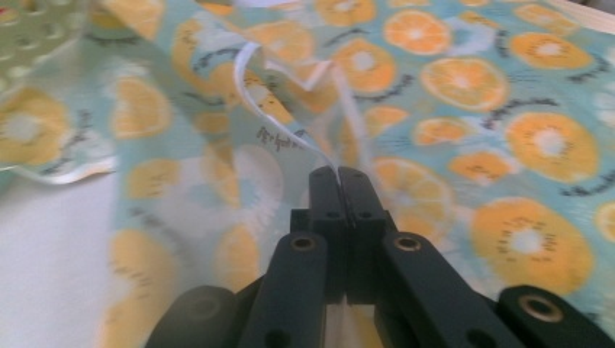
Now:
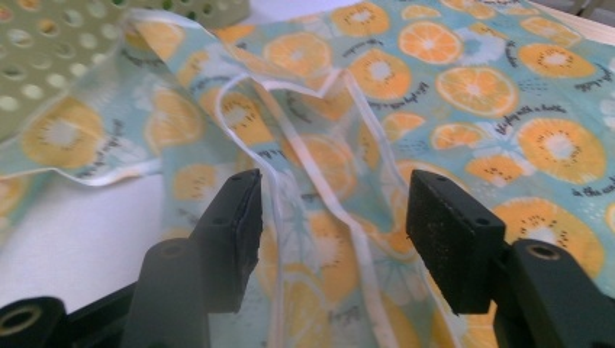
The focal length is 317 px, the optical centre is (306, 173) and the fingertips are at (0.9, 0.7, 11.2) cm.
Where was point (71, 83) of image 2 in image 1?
[30, 72]
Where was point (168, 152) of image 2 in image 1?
[126, 147]
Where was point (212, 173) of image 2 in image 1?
[175, 168]
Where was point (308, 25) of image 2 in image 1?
[289, 13]
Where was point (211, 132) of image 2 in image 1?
[176, 124]
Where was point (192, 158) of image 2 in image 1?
[152, 153]
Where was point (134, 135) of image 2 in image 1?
[101, 127]
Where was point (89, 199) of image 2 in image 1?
[51, 198]
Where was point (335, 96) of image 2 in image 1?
[322, 88]
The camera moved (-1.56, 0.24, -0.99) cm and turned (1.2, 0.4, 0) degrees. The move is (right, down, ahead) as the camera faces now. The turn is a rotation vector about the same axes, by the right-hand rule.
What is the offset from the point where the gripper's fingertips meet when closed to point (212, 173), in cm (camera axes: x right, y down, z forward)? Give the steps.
Same point in image 1: (175, 168)
Lens distortion: small
Without the rotation = (175, 168) rotated by (-1.2, -0.4, 0) degrees = (172, 175)
Shift in x = 172 - 212 = -40 px
Pixels from centre = 172 - 306 = -134 px
Depth = (focal length × move right - pixels from centre × move ahead) / shift = (317 × (-1.56) - (-134) × (-0.99)) / (-40) = (-494.52 - 132.66) / (-40) = -627.18 / (-40) = 15.7 cm
Right of the camera = (x - centre x) × depth / focal length = (212 - 306) × 15.7 / 317 = -4.7 cm
Down from the camera = (y - centre y) × depth / focal length = (173 - 173) × 15.7 / 317 = 0.0 cm
Offset = (right, down, depth) - fingertips = (-4.7, 0.0, 15.7) - (0.9, 0.7, 11.2) = (-5.6, -0.7, 4.5) cm
Between the fingers? no
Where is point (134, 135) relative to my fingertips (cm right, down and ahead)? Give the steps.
Same point in image 1: (101, 127)
Lens distortion: small
Without the rotation = (101, 127) rotated by (-1.2, -0.4, 0) degrees = (98, 134)
Shift in x = 98 - 134 = -36 px
Pixels from centre = 98 - 306 = -208 px
Depth = (focal length × move right - pixels from centre × move ahead) / shift = (317 × (-1.56) - (-208) × (-0.99)) / (-36) = (-494.52 - 205.92) / (-36) = -700.44 / (-36) = 19.5 cm
Right of the camera = (x - centre x) × depth / focal length = (134 - 306) × 19.5 / 317 = -10.6 cm
Down from the camera = (y - centre y) × depth / focal length = (135 - 173) × 19.5 / 317 = -2.3 cm
Offset = (right, down, depth) - fingertips = (-10.6, -2.3, 19.5) - (0.9, 0.7, 11.2) = (-11.5, -3.0, 8.3) cm
Between the fingers? no
